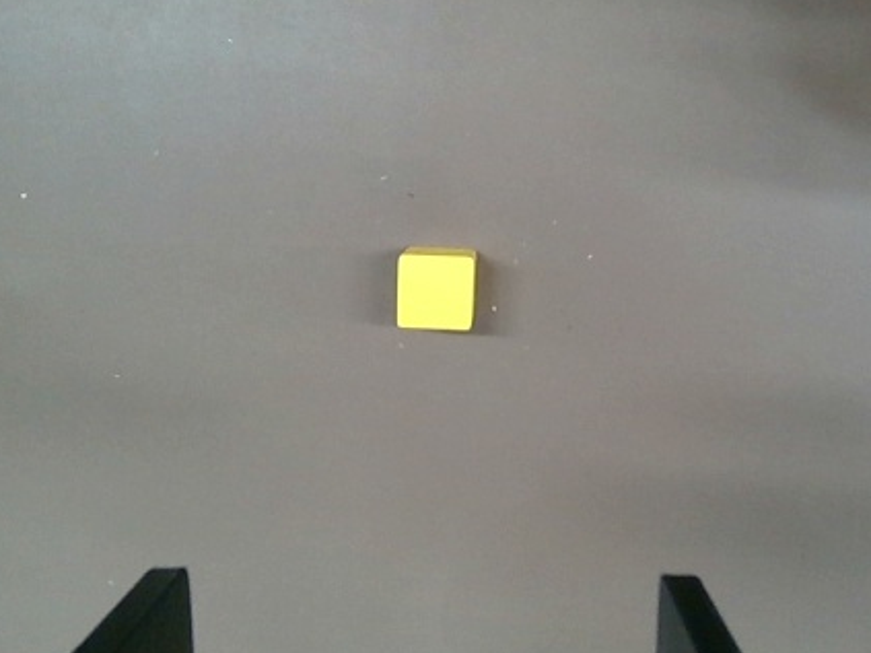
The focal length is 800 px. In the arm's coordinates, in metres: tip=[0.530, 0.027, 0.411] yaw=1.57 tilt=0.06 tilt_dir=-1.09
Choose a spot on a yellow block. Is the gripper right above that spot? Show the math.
Yellow block: pixel (435, 279)
Going straight down, the gripper lands at: (497, 302)
Offset right in the image ≈ -0.039 m
Offset up in the image ≈ 0.023 m
Image right, in the arm's axes = (cos(yaw), sin(yaw)) = (cos(1.57), sin(1.57)) = (0.001, 1.000)
Image up, in the arm's axes = (-sin(yaw), cos(yaw)) = (-1.000, 0.001)
Move = offset right × image right + offset up × image up = -0.039 × (0.001, 1.000) + 0.023 × (-1.000, 0.001) = (-0.023, -0.039) m
Target = tip + move = (0.530, 0.027) + (-0.023, -0.039) = (0.507, -0.012) m
Length of the move = √((-0.023)² + (-0.039)²) = 0.045 m
Lined up (within 0.02 m)? 0.045 ≥ 0.02, so no
